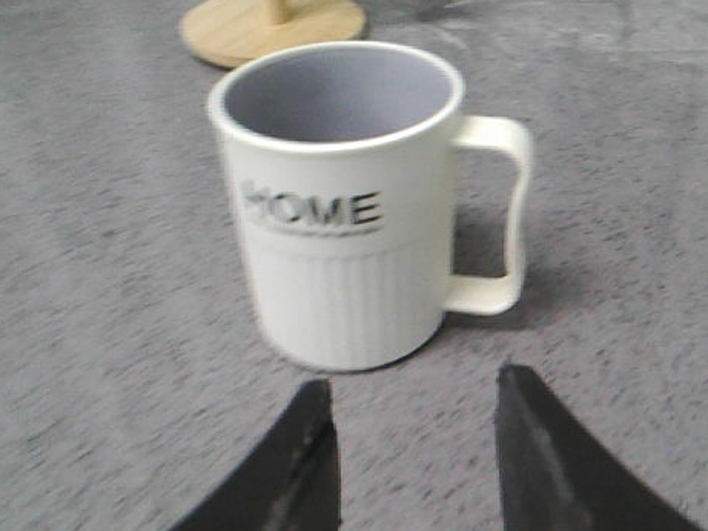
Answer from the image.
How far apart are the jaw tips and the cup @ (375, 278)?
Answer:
~14.2 cm
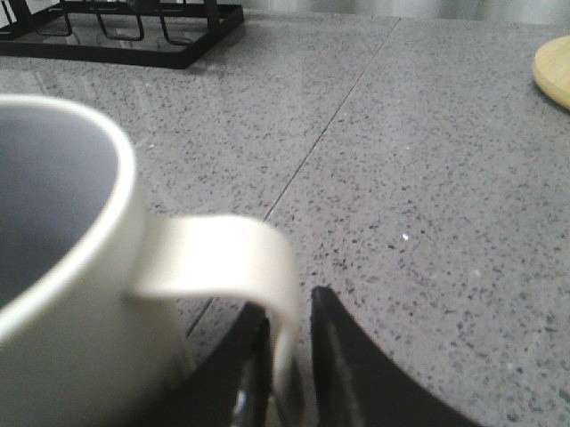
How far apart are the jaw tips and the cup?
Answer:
~7.0 cm
